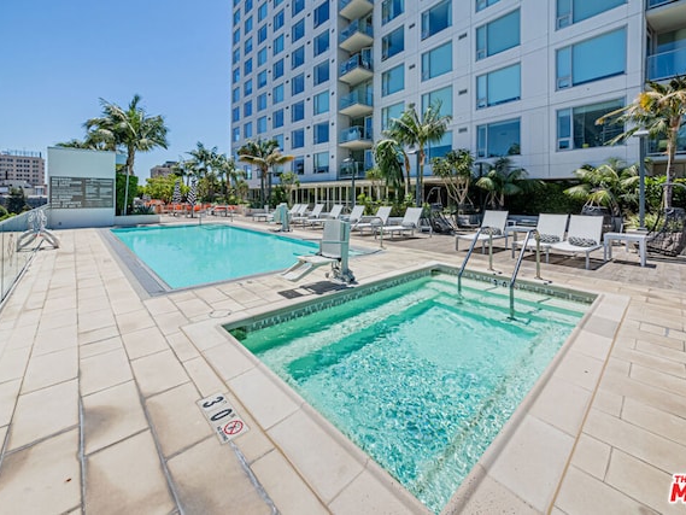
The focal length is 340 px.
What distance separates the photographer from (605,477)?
5.71ft

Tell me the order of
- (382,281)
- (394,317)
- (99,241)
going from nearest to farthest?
(394,317)
(382,281)
(99,241)

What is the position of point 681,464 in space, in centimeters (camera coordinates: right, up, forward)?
(184, -113, 184)

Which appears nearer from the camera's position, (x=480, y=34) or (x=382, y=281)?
(x=382, y=281)

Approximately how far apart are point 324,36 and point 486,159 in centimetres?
1673

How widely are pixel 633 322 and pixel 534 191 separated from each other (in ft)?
42.6

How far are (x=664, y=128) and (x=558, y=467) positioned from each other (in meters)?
12.5

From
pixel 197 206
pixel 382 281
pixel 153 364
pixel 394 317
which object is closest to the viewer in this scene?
pixel 153 364

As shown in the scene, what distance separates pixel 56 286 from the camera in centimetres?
556

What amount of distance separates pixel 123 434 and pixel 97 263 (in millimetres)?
6988

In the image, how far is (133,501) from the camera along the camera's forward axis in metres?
1.59

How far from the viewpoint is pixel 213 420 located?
2187 millimetres

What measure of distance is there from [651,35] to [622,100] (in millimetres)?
3320

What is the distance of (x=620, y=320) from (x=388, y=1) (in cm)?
2446

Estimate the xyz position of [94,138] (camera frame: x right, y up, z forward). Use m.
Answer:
(-15.37, 7.38, 20.64)

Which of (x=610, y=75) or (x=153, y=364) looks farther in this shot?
(x=610, y=75)

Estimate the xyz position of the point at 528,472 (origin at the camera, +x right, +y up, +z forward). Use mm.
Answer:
(974, -1127, 1767)

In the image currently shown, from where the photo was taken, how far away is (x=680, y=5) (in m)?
11.9

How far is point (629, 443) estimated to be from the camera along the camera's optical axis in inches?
78.3

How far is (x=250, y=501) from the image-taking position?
5.21 feet

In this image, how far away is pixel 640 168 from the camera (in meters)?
9.09

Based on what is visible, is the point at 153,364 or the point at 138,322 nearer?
the point at 153,364

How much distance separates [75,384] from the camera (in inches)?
103
